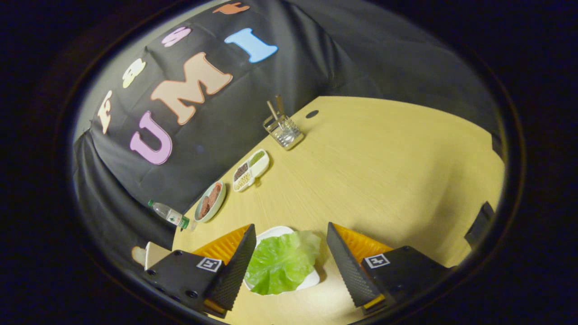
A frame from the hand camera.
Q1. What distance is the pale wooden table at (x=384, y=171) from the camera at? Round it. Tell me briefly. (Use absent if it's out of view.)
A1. Depth: 8 inches.

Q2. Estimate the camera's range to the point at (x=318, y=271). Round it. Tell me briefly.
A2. About 6 inches from the camera.

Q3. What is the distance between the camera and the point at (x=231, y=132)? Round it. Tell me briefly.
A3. Close to 28 inches.

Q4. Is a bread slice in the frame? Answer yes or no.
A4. No.

